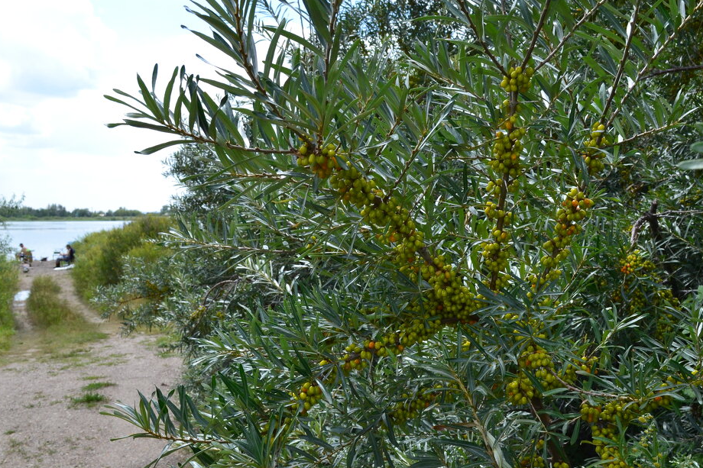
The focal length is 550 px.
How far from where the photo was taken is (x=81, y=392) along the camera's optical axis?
315 inches

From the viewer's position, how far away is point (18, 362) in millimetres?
9730

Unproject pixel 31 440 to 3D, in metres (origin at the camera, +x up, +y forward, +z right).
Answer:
(-2.41, 6.37, -3.72)

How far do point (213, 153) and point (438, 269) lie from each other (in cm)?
47

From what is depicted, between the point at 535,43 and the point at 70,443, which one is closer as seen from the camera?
the point at 535,43

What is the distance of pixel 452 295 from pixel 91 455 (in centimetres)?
638

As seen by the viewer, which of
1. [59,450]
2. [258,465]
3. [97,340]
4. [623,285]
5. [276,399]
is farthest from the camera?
[97,340]

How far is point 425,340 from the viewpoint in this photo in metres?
1.11

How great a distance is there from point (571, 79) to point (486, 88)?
25cm

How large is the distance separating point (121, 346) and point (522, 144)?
1131 centimetres

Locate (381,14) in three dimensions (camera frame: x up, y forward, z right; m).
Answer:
(1.58, 4.04, 0.22)

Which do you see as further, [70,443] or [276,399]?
[70,443]

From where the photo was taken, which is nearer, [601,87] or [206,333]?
[601,87]

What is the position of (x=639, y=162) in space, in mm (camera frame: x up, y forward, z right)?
(247, 1919, 993)

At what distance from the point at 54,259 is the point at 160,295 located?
2503 centimetres

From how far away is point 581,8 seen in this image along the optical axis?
1.09 m

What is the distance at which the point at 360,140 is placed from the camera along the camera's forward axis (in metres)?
0.86

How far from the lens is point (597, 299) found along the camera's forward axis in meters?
1.48

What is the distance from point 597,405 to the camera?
3.11 feet

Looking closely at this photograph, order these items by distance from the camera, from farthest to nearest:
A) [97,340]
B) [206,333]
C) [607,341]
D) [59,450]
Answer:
1. [97,340]
2. [59,450]
3. [206,333]
4. [607,341]

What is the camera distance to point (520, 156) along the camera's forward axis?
1.07 metres

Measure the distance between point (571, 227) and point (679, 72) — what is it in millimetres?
1581

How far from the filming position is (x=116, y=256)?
47.9 ft
